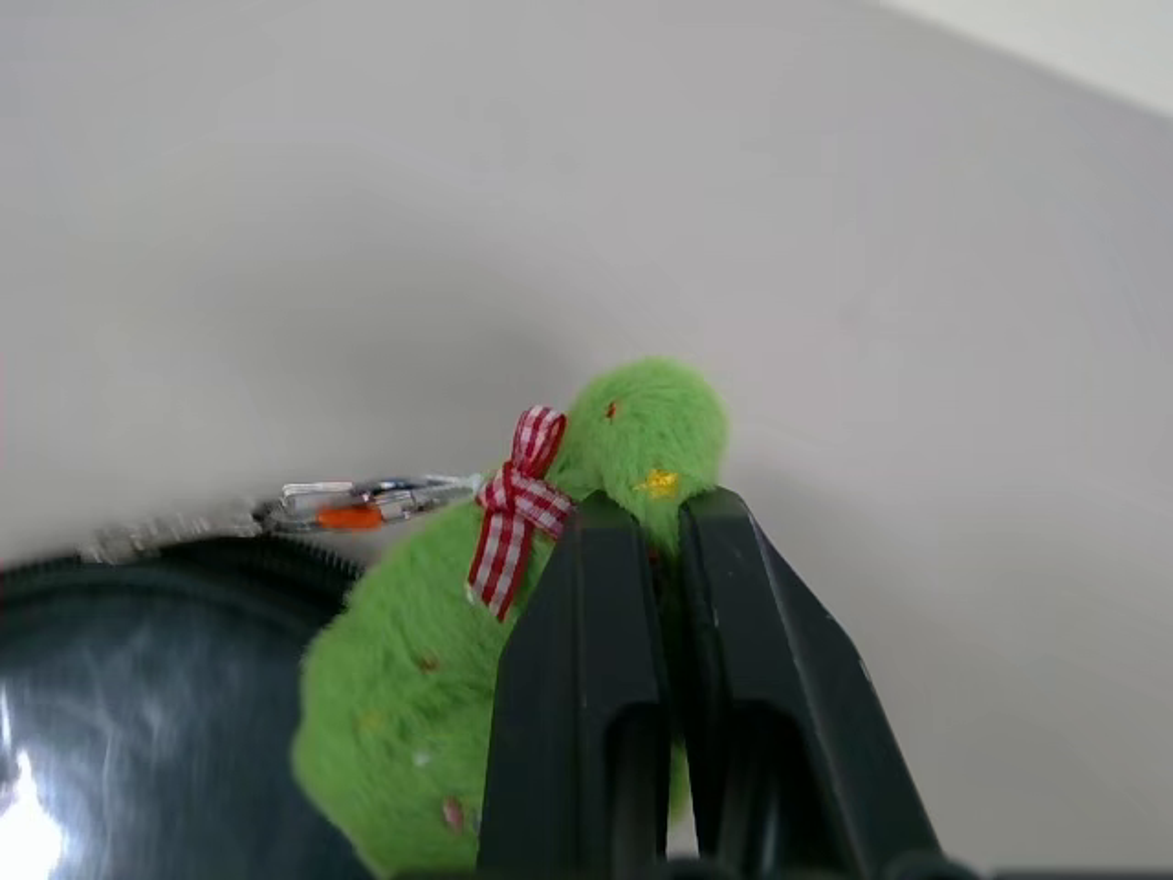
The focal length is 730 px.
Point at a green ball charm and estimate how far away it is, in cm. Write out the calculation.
Position in the image: (459, 679)
Edges: (343, 832), (645, 360)
Apparent size = sqrt((645 - 343)^2 + (832 - 360)^2) = 560 px
Real size ≈ 7.8 cm
Distance from the camera = focal length * real size / apparent size = 730 * 7.8 / 560 = 10.2 cm
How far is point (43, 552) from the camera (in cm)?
15.3
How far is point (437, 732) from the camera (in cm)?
9.1
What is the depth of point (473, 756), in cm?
8.9
